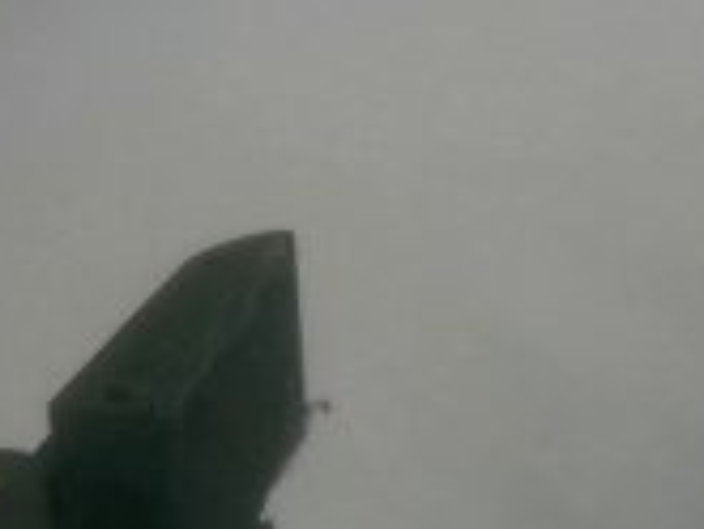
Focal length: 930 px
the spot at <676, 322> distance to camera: 17.5 centimetres
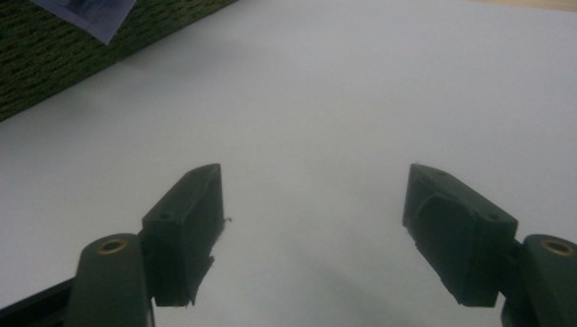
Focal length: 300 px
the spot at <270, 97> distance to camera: 26.1 centimetres
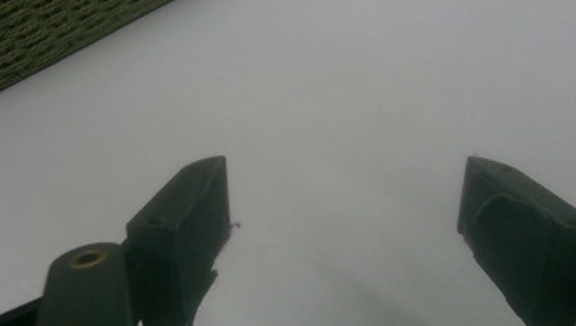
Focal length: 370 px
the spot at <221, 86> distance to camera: 27.1 centimetres
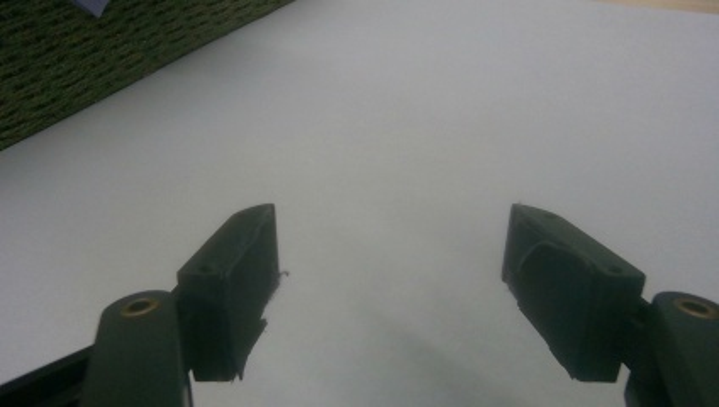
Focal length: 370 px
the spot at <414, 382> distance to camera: 13.9 centimetres
